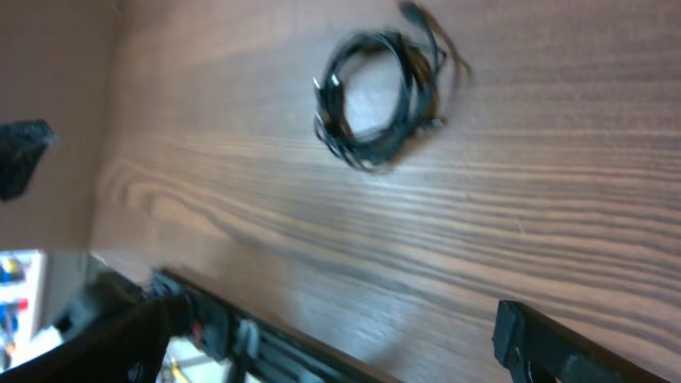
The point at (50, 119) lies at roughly 77.5 centimeters from the camera.
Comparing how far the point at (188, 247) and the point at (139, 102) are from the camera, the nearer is the point at (188, 247).
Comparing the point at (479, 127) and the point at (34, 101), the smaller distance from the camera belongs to the point at (479, 127).
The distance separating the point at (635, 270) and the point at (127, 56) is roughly 94.5 centimeters.
